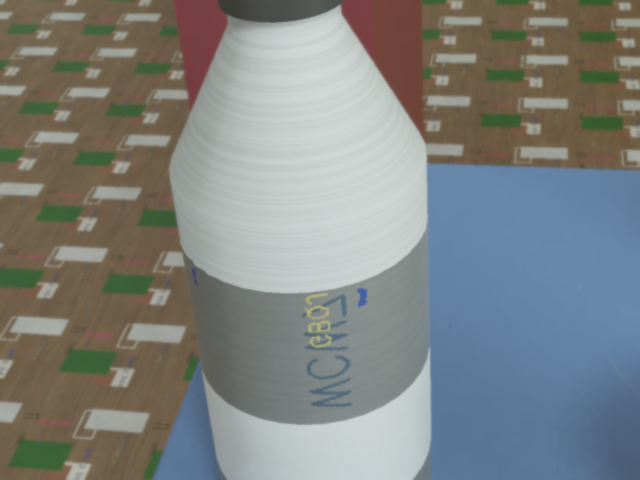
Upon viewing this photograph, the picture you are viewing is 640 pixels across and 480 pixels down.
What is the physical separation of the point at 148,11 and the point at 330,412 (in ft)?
8.19

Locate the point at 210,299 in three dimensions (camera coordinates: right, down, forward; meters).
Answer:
(-0.027, 0.015, 0.280)

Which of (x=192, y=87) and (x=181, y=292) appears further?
(x=181, y=292)

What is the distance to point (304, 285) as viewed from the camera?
26.5 cm

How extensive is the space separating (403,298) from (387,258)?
1.6cm

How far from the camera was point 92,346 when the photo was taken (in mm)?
1679

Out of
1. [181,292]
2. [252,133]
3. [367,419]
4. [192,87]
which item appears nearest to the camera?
[252,133]

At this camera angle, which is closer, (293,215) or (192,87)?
(293,215)

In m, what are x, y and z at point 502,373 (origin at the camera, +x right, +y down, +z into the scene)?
(0.064, 0.047, 0.400)

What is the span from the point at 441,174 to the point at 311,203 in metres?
0.26

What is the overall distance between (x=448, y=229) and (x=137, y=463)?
3.563 feet

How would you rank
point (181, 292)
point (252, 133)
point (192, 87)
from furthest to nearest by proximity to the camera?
point (181, 292) > point (192, 87) > point (252, 133)

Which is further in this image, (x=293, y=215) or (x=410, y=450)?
(x=410, y=450)

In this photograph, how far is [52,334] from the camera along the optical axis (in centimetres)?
170.9

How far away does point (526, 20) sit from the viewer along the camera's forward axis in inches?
98.40

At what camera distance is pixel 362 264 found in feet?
0.87

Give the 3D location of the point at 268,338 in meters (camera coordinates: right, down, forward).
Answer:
(-0.013, 0.024, 0.276)

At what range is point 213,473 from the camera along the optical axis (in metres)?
0.37

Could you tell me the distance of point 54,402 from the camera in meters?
1.58

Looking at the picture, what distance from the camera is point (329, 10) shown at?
0.815ft

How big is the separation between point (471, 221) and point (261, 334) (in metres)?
0.22

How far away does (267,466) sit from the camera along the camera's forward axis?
304 millimetres
